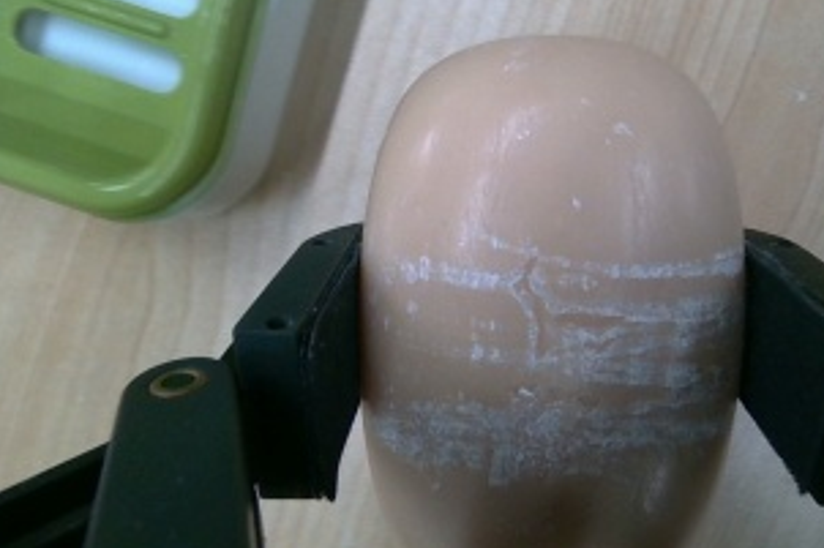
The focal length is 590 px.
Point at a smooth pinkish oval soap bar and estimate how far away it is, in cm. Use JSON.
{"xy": [552, 241], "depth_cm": 7.1}
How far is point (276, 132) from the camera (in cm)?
13.9
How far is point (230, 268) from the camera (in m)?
0.148
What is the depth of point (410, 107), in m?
0.082
